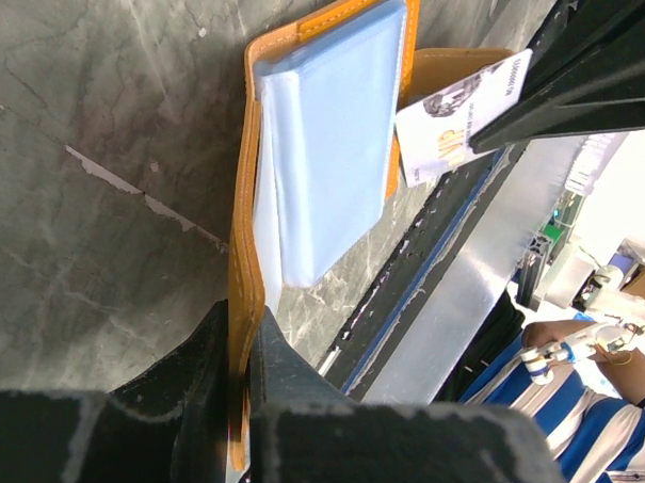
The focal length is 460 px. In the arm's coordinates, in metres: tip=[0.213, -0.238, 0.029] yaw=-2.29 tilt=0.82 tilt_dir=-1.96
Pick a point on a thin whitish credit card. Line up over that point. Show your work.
Thin whitish credit card: pixel (438, 122)
Spot straight below the gripper: (199, 279)
Error right in the image ≈ 0.121 m
Error up in the image ≈ 0.032 m
Image right, in the arm's axes = (cos(yaw), sin(yaw)) = (cos(-2.29), sin(-2.29)) = (-0.659, -0.752)
Image up, in the arm's axes = (-sin(yaw), cos(yaw)) = (0.752, -0.659)
Move = error right × image right + error up × image up = 0.121 × (-0.659, -0.752) + 0.032 × (0.752, -0.659) = (-0.056, -0.112) m
Target = tip + move = (0.213, -0.238) + (-0.056, -0.112) = (0.157, -0.350) m
Length of the move = √((-0.056)² + (-0.112)²) = 0.125 m
Lined up before the move (within 0.02 m)? 0.125 ≥ 0.02, so no
